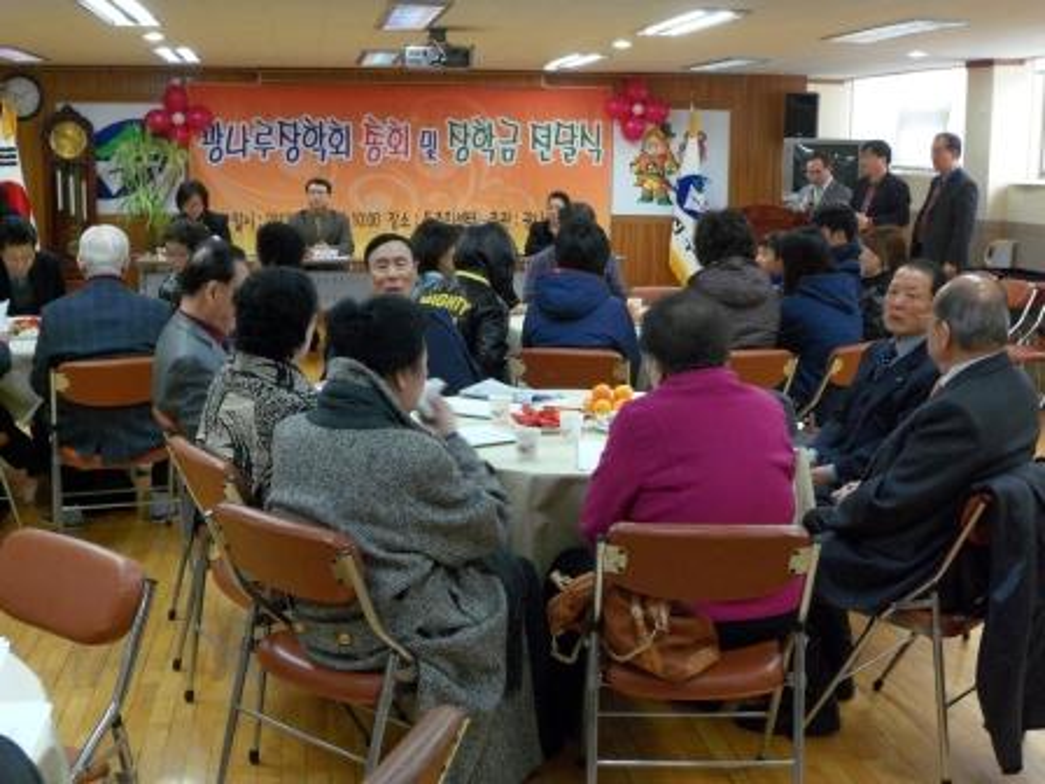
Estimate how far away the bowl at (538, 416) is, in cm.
422.0
